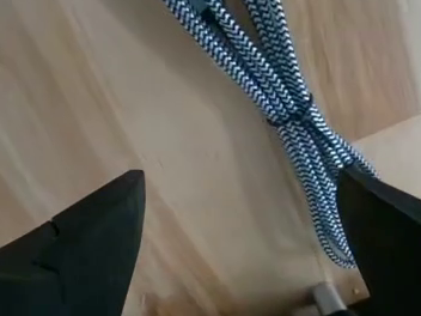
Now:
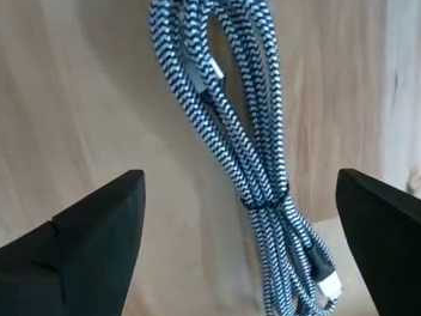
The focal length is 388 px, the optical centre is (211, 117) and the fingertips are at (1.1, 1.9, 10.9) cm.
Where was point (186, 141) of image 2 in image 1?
[201, 68]
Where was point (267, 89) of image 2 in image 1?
out of view
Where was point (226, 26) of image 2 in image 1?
out of view
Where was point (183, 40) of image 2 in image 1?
out of view
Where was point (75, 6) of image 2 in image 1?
out of view
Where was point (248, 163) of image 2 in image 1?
[262, 75]
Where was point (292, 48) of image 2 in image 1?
out of view
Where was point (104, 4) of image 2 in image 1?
out of view
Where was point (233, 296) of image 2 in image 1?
[285, 234]
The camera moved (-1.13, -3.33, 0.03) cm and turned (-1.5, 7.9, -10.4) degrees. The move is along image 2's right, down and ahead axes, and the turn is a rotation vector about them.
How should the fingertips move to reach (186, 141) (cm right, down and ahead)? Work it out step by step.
Same point in image 1: (201, 68)
Lens distortion: small
Without the rotation = (201, 68) rotated by (1.5, -7.9, 10.4) degrees = (157, 51)
Parallax in y = 51 − 141 = -90 px
Pixels from centre = 51 − 117 = -66 px
Depth = (focal length × move down − pixels from centre × move ahead) ÷ parallax = (388 × (-3.33) − (-66) × 0.03) ÷ (-90) = (-1292.04 − (-1.98)) ÷ (-90) = -1290.06 ÷ (-90) = 14.3 cm
Right of the camera = (x − centre x) × depth ÷ focal length = (186 − 211) × 14.3 ÷ 388 = -0.9 cm
Down from the camera = (y − centre y) × depth ÷ focal length = (141 − 117) × 14.3 ÷ 388 = 0.9 cm
Offset = (right, down, depth) − fingertips = (-0.9, 0.9, 14.3) − (1.1, 1.9, 10.9) = (-2.0, -1.0, 3.4) cm
Is that point where the fingertips would close? no
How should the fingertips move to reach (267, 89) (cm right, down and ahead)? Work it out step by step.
Same point in image 1: out of view, so can't triangulate
Depth by eye ≈ 13.1 cm
Right of the camera = (x − centre x) × depth ÷ focal length = (267 − 211) × 13.1 ÷ 388 = 1.9 cm
Down from the camera = (y − centre y) × depth ÷ focal length = (89 − 117) × 13.1 ÷ 388 = -0.9 cm
Offset = (right, down, depth) − fingertips = (1.9, -0.9, 13.1) − (1.1, 1.9, 10.9) = (0.8, -2.8, 2.2) cm
Is that point where the fingertips would close? no
